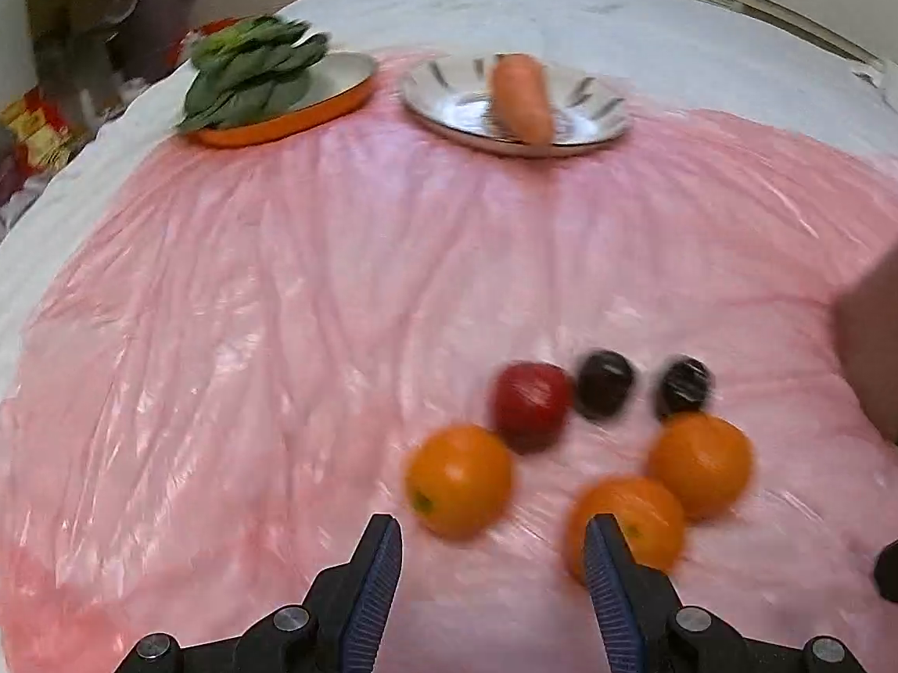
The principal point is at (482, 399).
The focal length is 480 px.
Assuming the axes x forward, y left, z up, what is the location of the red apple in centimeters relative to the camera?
(18.1, -1.6, 0.1)
